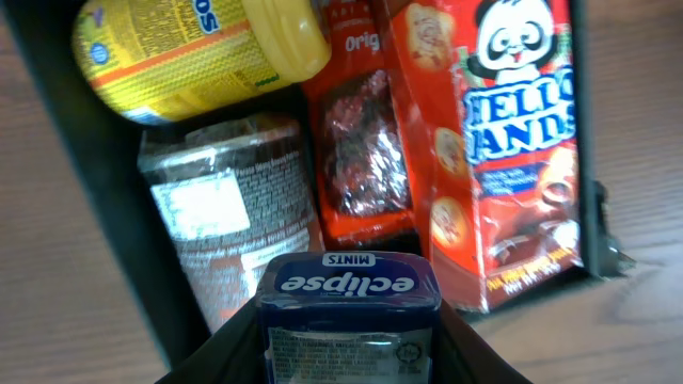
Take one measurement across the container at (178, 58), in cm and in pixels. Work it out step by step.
Actual size ≈ 9.4 cm
Edge pixels: (78, 62), (326, 62)
Size in the image = 326 − 78 = 248 px
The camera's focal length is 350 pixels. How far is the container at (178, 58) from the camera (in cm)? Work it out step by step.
Depth = focal length × actual size ÷ size in the image = 350 × 9.4 ÷ 248 = 13.3 cm
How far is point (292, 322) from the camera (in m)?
0.071
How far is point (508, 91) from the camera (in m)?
0.124
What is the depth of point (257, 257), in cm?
14.7
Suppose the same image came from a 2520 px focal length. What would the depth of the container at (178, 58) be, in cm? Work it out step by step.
Depth = focal length × actual size ÷ size in the image = 2520 × 9.4 ÷ 248 = 95.5 cm
